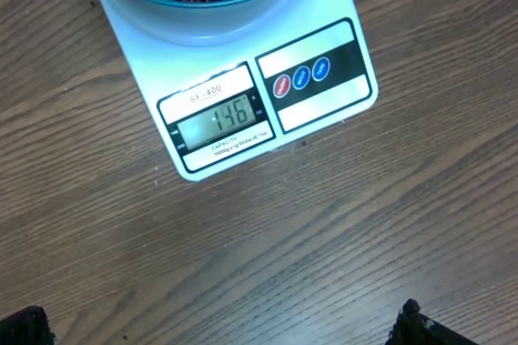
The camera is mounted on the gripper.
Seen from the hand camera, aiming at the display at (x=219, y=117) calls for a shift up.
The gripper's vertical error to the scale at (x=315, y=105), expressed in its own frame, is 2.1 cm up.
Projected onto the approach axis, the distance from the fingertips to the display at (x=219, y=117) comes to 18.1 cm.
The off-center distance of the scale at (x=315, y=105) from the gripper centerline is 6.2 cm right.
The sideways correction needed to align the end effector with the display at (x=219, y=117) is 0.6 cm left.
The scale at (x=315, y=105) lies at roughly 25.3 cm from the camera.
